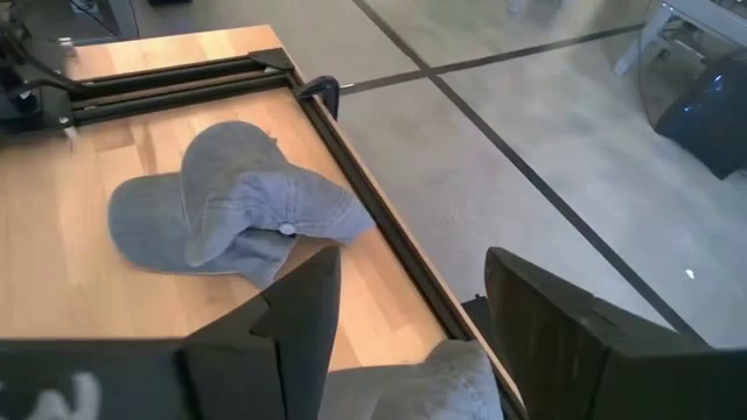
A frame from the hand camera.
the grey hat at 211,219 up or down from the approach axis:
down
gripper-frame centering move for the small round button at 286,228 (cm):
10.3 left / 10.6 down
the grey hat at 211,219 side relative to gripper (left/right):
left
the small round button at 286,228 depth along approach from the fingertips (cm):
27.6
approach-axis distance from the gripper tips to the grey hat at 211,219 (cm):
23.2
